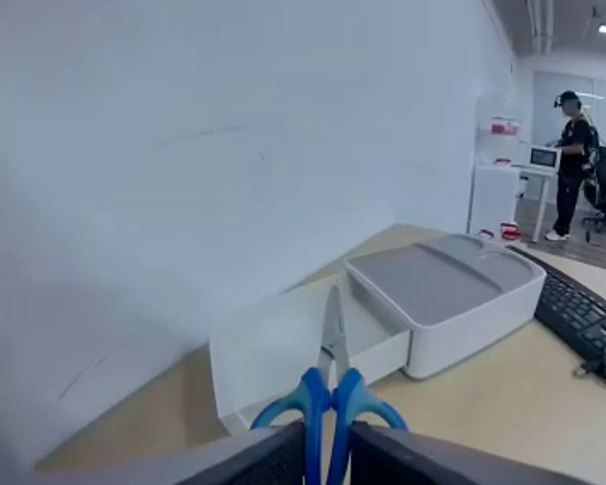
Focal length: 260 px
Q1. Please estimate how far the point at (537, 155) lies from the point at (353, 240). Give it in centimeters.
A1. about 271.0 centimeters

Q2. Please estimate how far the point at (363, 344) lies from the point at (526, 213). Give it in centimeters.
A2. about 405.9 centimeters

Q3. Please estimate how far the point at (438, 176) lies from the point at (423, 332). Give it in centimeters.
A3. about 100.3 centimeters

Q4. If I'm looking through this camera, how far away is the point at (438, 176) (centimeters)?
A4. about 103.6 centimeters

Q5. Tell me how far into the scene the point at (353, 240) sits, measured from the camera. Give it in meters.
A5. about 0.656 meters

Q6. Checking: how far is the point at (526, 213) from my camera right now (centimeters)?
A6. about 292.0 centimeters

